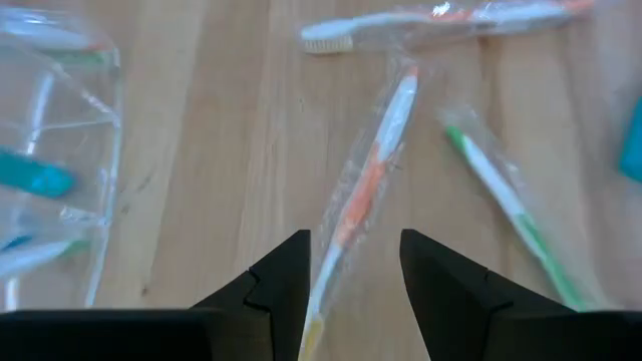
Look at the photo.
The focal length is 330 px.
How much approach distance remains between the fingertips and the orange-and-white wrapped toothbrush located at (366, 175) (inches)? -> 3.1
Tell me whether the orange-and-white wrapped toothbrush located at (366, 175) sits left of the fingers. Write 1 for yes and 0 for no. -> 0
